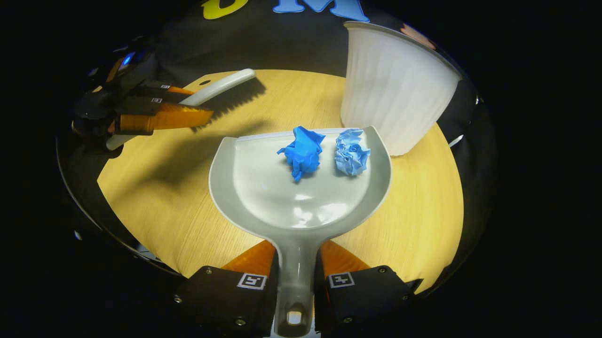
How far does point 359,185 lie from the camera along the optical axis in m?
0.167

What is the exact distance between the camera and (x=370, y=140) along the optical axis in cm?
17.8

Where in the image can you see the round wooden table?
(414,220)

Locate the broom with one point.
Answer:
(221,87)

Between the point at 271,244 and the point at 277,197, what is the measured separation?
6.5 cm

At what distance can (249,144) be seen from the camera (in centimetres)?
19.8

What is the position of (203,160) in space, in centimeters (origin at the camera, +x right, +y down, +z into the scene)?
(-21.9, -3.1, 28.4)

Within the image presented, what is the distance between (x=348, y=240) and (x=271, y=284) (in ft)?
0.617

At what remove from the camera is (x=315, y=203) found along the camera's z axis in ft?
0.539

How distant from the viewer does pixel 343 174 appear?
0.175 metres

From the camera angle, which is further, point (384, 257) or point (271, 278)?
point (384, 257)

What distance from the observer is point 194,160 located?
0.282 metres

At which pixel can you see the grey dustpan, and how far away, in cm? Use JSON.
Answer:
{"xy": [282, 188], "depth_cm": 17.5}

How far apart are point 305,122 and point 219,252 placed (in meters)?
0.364

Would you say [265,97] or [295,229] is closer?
[295,229]

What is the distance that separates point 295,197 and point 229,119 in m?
0.316

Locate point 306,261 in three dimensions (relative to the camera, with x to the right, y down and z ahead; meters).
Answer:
(0.004, 0.081, 0.102)

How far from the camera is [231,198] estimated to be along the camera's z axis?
0.159 m

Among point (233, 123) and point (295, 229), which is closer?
point (295, 229)

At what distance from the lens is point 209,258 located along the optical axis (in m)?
0.192
